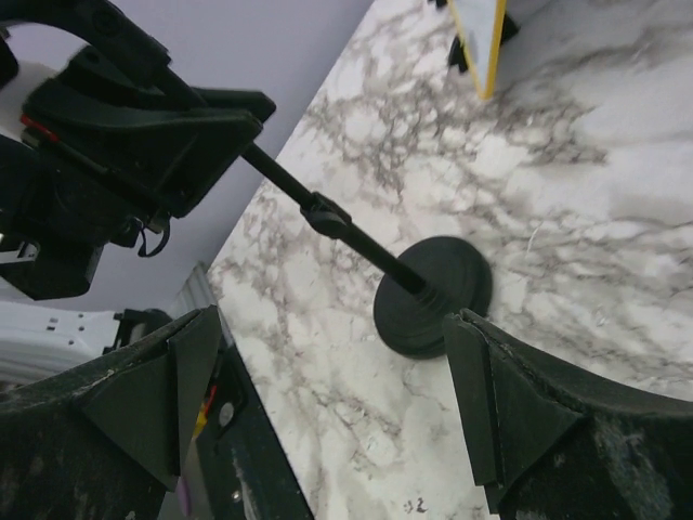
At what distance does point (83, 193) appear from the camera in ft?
0.902

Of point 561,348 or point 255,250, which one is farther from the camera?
point 255,250

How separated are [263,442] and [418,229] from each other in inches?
11.33

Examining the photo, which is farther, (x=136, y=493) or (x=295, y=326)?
(x=295, y=326)

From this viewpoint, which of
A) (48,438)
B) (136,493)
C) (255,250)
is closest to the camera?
(48,438)

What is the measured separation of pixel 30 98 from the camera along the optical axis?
22.4 centimetres

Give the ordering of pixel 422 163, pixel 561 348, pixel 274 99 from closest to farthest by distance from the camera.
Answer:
pixel 561 348
pixel 422 163
pixel 274 99

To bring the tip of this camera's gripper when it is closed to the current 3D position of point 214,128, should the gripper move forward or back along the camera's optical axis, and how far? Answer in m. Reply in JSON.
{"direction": "forward", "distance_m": 0.082}

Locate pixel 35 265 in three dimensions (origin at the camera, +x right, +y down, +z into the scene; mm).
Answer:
(-246, 2, 328)

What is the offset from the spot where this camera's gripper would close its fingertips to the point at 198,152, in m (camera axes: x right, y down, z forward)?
(-0.081, -0.083, 0.094)

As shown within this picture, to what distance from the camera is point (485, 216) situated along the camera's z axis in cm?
36.9

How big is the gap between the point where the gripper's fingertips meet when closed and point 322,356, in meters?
0.315

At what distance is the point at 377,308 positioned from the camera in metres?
0.392

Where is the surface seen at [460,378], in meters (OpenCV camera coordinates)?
(0.035, 0.036, 0.132)

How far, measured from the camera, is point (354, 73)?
665 mm

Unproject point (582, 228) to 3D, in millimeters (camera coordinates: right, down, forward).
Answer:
(166, -25, 302)

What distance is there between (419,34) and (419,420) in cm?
49.5

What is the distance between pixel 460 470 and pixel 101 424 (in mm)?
276

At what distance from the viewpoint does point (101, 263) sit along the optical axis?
74.7 centimetres

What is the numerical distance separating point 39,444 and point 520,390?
8.4 cm

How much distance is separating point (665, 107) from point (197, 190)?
0.322 metres

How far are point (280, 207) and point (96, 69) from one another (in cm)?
42.6

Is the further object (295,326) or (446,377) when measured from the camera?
(295,326)

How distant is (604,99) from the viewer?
32.9 cm

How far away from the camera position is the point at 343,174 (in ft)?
1.858

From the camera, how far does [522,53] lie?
0.415 m

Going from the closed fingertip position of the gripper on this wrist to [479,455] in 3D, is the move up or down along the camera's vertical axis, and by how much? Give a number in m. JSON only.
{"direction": "down", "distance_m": 0.032}
